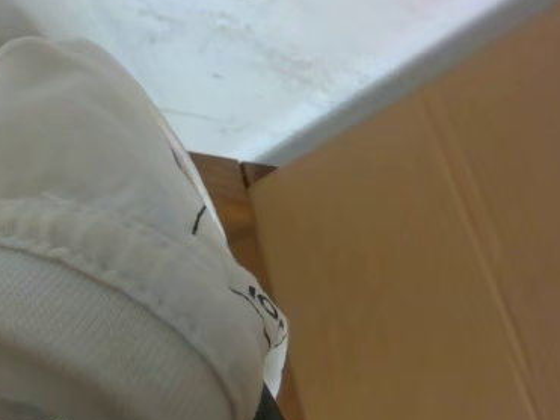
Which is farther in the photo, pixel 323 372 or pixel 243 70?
pixel 323 372

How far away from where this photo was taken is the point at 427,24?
0.350 m

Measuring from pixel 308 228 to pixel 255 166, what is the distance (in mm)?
91

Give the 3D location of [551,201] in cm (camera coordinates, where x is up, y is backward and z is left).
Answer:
(0.4, -31.4, -15.6)

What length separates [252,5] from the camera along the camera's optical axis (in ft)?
0.913

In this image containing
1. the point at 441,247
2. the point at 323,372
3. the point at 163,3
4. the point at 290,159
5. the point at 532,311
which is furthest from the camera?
the point at 290,159

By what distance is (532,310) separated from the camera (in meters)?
0.314

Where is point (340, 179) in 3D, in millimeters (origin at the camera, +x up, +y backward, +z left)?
(24, -403, -46)

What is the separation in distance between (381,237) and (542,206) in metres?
0.103

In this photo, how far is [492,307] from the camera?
327 millimetres

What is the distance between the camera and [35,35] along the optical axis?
0.242m

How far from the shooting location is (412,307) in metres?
0.357

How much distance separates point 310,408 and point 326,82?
10.11 inches

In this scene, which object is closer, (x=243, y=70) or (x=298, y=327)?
(x=243, y=70)

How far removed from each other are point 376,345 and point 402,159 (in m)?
0.136

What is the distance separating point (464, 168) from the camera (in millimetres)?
346

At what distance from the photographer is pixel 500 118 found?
0.337m

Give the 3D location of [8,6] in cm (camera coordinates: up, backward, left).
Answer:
(9.9, -22.1, 13.1)

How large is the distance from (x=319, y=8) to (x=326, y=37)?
30mm

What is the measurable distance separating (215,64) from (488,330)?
0.791ft

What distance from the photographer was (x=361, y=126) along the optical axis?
0.397 meters

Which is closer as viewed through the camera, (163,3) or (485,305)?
(163,3)

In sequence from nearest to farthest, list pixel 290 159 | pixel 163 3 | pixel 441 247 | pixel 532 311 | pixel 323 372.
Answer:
pixel 163 3 < pixel 532 311 < pixel 441 247 < pixel 323 372 < pixel 290 159
